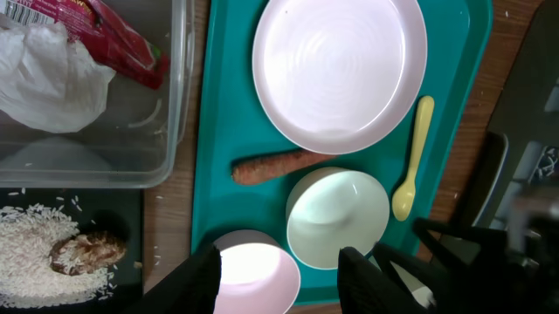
[request] In the gripper's own frame, where vertically is the red wrapper near 119,48 compared with the gripper's line of pointing, in cm? Digits only. Count up as positive.
[reply] +5.2
[request] How far left or right should I steer the arm to line up with the teal tray near 239,135, in cm? Digits only. Use signs: + is right.
[reply] -4.2
[request] Along the gripper's forward direction, how far do the fingertips have left to the white bowl near 338,205, in cm? Digits only.
[reply] 21.0
